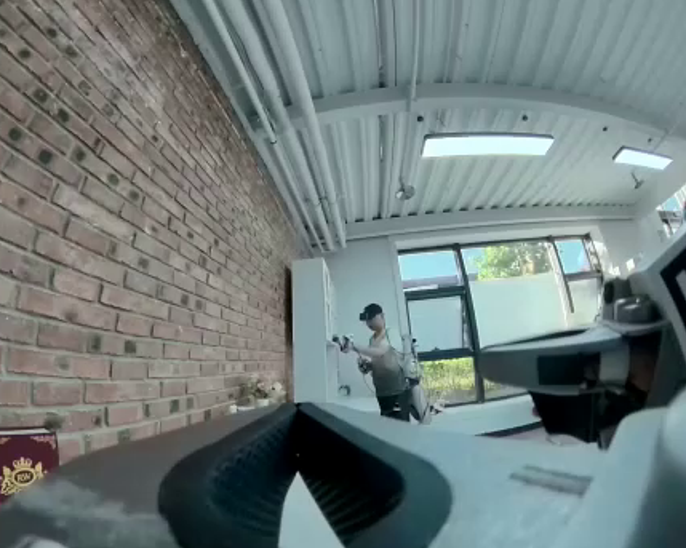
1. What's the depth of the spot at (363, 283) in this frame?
Roughly 3.12 metres
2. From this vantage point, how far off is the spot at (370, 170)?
Roughly 2.42 metres
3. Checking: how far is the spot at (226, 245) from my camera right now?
Roughly 1.01 metres
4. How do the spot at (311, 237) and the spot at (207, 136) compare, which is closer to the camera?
The spot at (207, 136)
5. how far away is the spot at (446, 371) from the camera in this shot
Roughly 2.98 metres
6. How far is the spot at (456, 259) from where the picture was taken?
Roughly 3.33 metres
